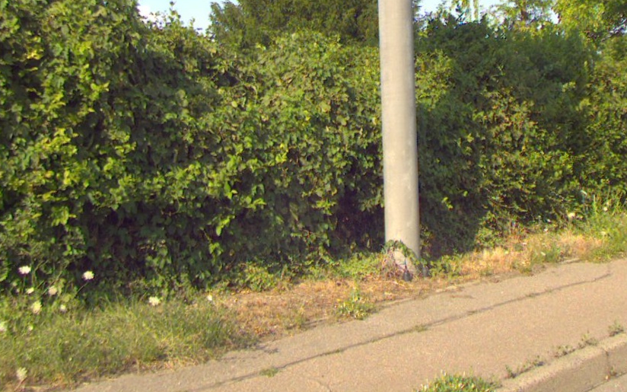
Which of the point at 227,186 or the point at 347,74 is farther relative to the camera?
the point at 347,74

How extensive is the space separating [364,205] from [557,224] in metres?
2.85

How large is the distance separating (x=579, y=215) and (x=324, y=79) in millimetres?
3951

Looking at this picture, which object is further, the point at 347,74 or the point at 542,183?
the point at 542,183

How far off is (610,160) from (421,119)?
12.2 ft

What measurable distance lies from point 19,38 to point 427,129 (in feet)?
13.5

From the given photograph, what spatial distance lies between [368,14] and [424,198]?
35.8 feet

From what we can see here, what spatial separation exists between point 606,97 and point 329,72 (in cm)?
471

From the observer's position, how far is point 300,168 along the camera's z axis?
6374 mm

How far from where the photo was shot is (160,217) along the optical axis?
5.54 m

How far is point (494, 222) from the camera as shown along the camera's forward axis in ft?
27.0

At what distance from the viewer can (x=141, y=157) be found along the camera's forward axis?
538cm

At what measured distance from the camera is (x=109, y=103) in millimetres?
5004

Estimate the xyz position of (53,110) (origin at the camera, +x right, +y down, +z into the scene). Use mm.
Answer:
(-1762, -553, 5002)

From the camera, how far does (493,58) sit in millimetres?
8360

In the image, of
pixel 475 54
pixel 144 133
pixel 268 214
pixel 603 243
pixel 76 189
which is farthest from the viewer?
pixel 475 54

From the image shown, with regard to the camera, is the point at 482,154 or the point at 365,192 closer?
the point at 365,192

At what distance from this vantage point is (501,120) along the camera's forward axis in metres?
8.62

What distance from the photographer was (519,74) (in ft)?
28.7

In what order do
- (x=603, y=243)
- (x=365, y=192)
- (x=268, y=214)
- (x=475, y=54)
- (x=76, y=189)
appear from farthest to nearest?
(x=475, y=54)
(x=603, y=243)
(x=365, y=192)
(x=268, y=214)
(x=76, y=189)

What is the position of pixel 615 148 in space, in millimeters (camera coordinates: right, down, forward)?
(3827, -596, 9825)

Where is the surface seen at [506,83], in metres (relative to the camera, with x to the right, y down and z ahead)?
(2.17, -1.23, 8.59)

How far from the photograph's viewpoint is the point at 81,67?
194 inches
